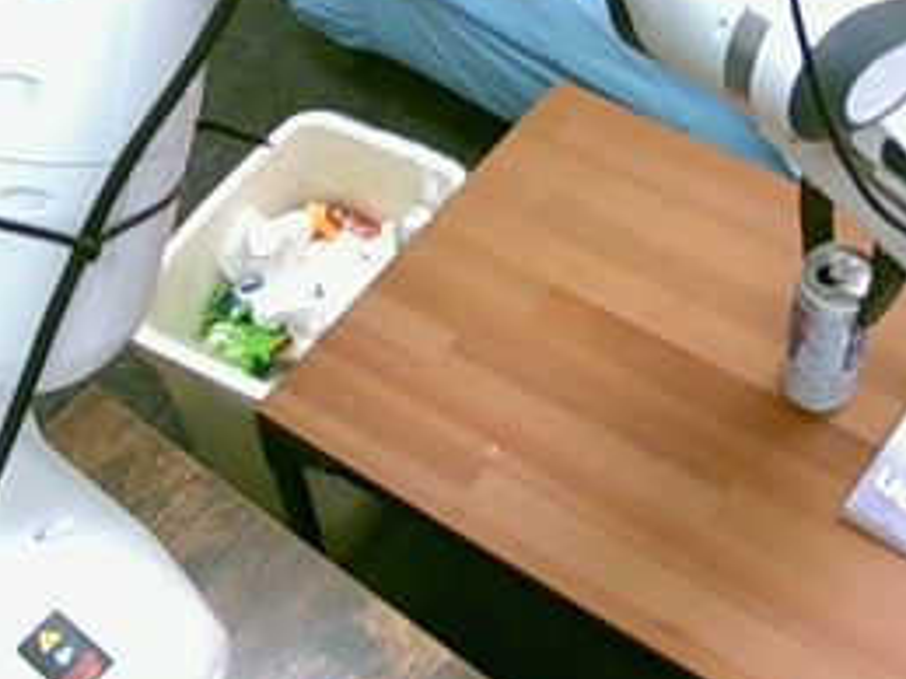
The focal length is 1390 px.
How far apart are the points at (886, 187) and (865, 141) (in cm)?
5.0
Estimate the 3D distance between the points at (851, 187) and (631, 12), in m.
0.216
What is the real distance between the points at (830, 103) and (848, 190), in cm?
19.4
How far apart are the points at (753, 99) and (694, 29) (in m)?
0.051
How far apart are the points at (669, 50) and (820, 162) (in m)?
0.193
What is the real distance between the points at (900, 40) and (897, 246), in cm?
19.6
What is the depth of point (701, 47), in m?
0.776
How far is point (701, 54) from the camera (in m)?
0.779
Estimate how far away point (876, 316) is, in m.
0.969
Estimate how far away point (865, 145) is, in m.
0.849
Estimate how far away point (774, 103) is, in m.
0.753
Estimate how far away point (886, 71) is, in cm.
74.8
